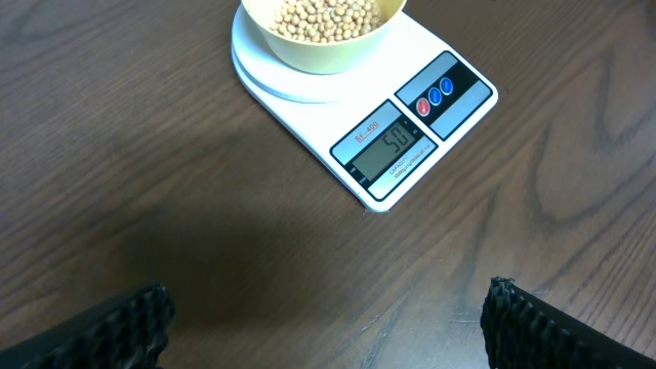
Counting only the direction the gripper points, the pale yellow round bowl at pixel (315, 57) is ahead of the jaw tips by 0.17 meters.
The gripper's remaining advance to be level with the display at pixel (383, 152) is 0.17 meters.
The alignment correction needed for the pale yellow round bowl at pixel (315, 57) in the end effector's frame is 0.01 meters left and 0.05 meters up.
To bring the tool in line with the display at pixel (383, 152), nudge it right.
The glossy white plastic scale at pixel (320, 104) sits 0.19 meters from the gripper's fingertips.
